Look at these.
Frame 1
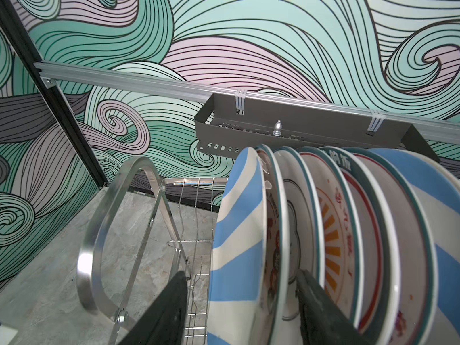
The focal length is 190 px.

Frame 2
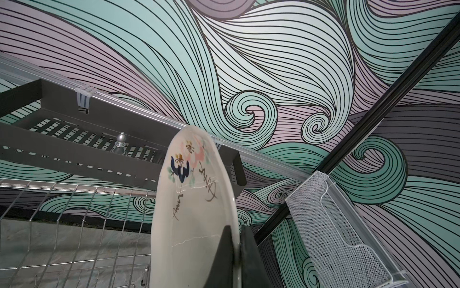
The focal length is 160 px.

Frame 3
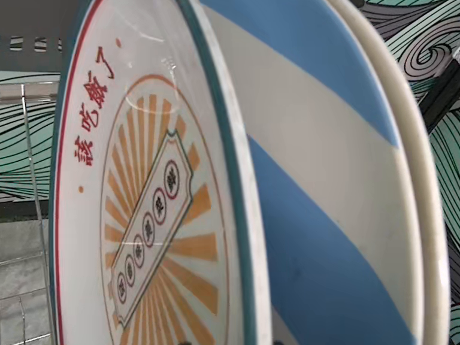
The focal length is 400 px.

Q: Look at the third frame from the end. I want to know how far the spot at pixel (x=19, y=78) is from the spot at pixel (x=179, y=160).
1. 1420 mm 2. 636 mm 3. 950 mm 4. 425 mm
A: 4
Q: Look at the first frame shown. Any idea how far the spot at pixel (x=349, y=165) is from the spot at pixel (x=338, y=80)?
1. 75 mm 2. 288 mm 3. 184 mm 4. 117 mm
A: 2
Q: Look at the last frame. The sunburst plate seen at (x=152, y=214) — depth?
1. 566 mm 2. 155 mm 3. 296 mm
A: 2
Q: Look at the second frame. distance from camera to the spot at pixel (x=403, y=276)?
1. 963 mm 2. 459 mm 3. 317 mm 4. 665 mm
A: 3
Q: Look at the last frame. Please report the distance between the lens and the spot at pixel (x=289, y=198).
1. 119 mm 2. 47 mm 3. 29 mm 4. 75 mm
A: 1
